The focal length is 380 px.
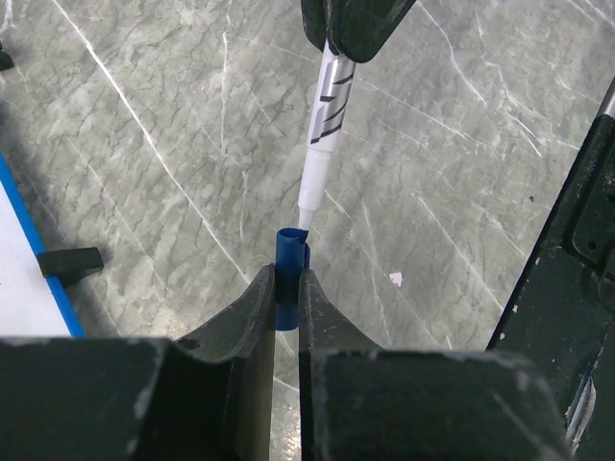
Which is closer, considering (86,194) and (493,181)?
(86,194)

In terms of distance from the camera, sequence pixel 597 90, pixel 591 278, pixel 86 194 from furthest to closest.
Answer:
pixel 597 90 → pixel 591 278 → pixel 86 194

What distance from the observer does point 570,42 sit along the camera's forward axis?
299 mm

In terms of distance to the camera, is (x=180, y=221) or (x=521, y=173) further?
(x=521, y=173)

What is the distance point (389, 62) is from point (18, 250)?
26.3 centimetres

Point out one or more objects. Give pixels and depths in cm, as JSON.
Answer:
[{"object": "short blue plastic marker cap", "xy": [290, 252], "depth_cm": 13.8}]

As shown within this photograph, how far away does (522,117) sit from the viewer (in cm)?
27.9

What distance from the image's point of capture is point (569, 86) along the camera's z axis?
28.9 centimetres

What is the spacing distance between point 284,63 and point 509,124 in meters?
0.171

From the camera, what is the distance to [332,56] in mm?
105

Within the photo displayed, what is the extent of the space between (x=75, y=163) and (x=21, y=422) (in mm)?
246

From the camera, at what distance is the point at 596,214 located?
0.851 ft

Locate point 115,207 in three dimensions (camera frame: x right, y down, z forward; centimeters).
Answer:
(-11.8, -1.6, 23.3)

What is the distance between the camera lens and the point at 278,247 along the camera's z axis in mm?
141

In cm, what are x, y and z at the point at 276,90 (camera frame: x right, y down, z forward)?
(-2.1, -9.9, 26.1)

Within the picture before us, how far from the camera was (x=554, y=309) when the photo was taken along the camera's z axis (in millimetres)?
248

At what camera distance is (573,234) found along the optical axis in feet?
0.835

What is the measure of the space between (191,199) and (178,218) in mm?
15
